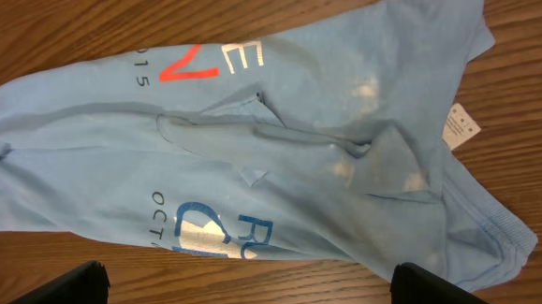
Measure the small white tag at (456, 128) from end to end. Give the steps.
Actual span ≈ 2.2 cm
Edge pixels: (447, 117), (466, 140)
Span in pixels = √((466 − 447)² + (140 − 117)²) = 30 px
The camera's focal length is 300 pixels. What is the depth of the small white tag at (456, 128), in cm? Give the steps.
Depth = focal length × actual span / span in pixels = 300 × 2.2 / 30 = 22.0 cm
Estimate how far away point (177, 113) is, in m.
0.272
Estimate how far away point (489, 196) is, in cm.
21.8
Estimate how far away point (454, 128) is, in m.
0.221
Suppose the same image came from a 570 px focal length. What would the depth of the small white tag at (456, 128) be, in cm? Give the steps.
Depth = focal length × actual span / span in pixels = 570 × 2.2 / 30 = 41.8 cm
